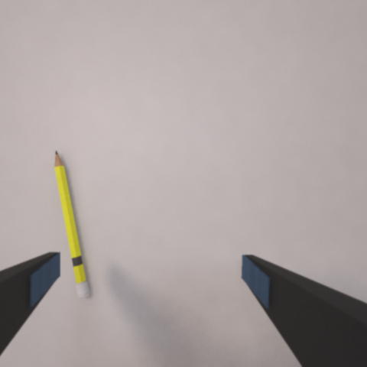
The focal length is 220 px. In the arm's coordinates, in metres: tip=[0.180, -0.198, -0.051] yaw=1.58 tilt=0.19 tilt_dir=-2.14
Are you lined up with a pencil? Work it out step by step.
Pencil: at (71, 229)
Where the gripper would land: (159, 251)
Error right in the picture ≈ -0.061 m
Error up in the picture ≈ 0.015 m
Picture right, in the arm's axes = (cos(yaw), sin(yaw)) = (cos(1.58), sin(1.58)) = (-0.009, 1.000)
Picture up, in the arm's axes = (-sin(yaw), cos(yaw)) = (-1.000, -0.009)
Move = error right · picture right + error up · picture up = -0.061 · (-0.009, 1.000) + 0.015 · (-1.000, -0.009) = (-0.014, -0.061) m
New position = tip + move = (0.180, -0.198) + (-0.014, -0.061) = (0.166, -0.259) m
Distance to move = √((-0.014)² + (-0.061)²) = 0.063 m
Lined up (within 0.02 m)? 0.063 ≥ 0.02, so no
